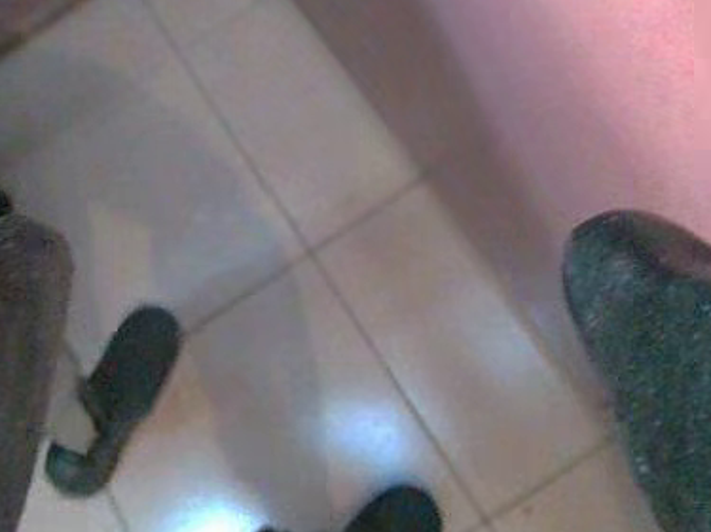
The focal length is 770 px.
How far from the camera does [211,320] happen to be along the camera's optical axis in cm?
75.4

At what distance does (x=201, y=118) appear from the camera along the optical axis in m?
0.81

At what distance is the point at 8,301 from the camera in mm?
76

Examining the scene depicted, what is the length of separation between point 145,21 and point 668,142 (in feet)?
2.41

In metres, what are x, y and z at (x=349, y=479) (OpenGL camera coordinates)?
(-0.008, -0.190, -0.707)

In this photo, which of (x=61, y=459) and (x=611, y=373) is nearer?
(x=611, y=373)

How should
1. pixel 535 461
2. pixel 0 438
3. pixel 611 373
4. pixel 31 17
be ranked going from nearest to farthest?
1. pixel 0 438
2. pixel 611 373
3. pixel 535 461
4. pixel 31 17

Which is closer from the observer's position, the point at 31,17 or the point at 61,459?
the point at 61,459

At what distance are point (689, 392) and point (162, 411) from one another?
70.6 cm

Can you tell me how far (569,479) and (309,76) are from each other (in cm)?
45.6

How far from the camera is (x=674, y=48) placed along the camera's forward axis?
214 millimetres

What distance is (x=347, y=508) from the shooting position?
702 millimetres

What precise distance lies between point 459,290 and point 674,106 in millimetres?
502

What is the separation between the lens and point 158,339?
754mm

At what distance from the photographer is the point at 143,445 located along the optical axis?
73.1cm

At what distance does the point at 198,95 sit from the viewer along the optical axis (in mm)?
814

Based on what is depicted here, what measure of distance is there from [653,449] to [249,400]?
26.14 inches

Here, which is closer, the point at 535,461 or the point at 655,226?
the point at 655,226

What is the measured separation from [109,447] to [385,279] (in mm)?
310

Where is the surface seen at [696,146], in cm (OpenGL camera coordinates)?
(10.0, 3.6, -23.8)

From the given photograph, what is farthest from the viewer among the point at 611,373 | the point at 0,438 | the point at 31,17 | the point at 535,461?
the point at 31,17

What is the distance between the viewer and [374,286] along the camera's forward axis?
74.1 centimetres

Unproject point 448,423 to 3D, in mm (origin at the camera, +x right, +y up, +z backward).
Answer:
(79, -138, -706)
